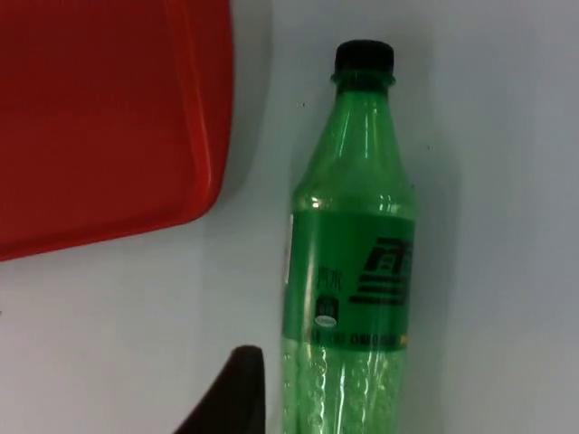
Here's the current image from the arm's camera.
**how far away is the point at (x=87, y=228) from the camera in this shot
In centimetres, please. Roughly is fine.**
31

**What's the length of the vector from the point at (x=100, y=266) to the point at (x=457, y=92)? In centimetres, please. Roughly is fine.**
22

**nearer the camera? the point at (x=100, y=266) or the point at (x=394, y=281)**
point at (x=394, y=281)

**What depth does the camera see the point at (x=76, y=117) at? In centimetres, please. Roughly is fine.**
32

**Estimate how far from the lens the point at (x=557, y=359) is. In centimetres, please. Roughly is fine.**
30

**What's the distance to the point at (x=457, y=92) from the camera position? In centimetres, please. Roughly is fine.**
31

**The point at (x=196, y=165): more than 21 cm from the lens or not? (Y/N)**
Y

